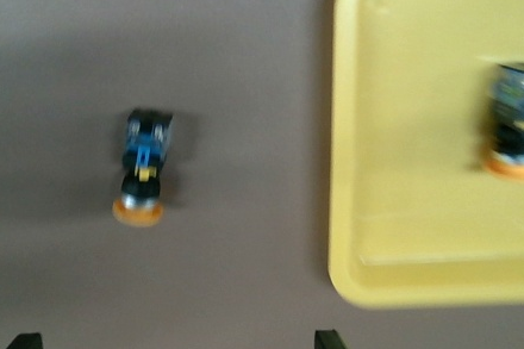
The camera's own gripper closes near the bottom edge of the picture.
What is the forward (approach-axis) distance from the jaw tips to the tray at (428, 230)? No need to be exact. Still 21 centimetres.
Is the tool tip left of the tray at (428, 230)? yes
